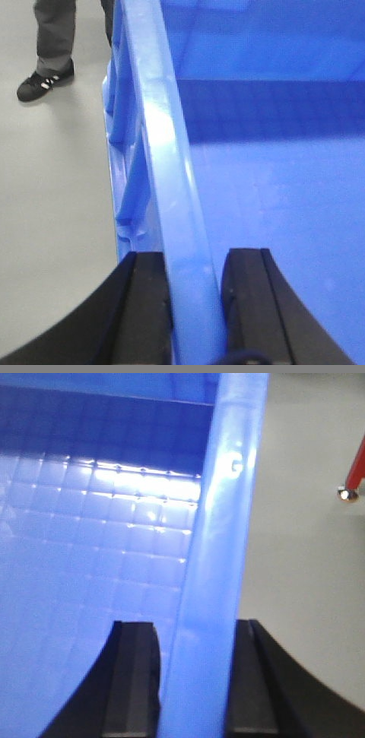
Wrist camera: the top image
Prompt: How far are the blue bin at (306, 190) and the spot at pixel (137, 328) from each other in cm?
Response: 27.8 cm.

Prompt: 50 cm: is the blue bin at (306, 190) farther than that from the camera? Answer yes or no.
Response: No.

Prompt: I'd like the distance from the camera to the spot at pixel (279, 113). [cm]
Response: 35.7 cm.

Prompt: Work out how far the spot at pixel (84, 194) is from the camera's viewpoint. [cm]
Response: 136.1 cm.

Prompt: What's the distance to the spot at pixel (137, 328) from the camera position in cm?
Response: 8.6 cm.

Prompt: Which is nearest the camera out of the spot at pixel (192, 224) and the spot at pixel (9, 167)?
Response: The spot at pixel (192, 224).

Prompt: For my depth test, please say which of the spot at pixel (60, 246) and the spot at pixel (180, 179) is the farther object.
Response: The spot at pixel (60, 246).

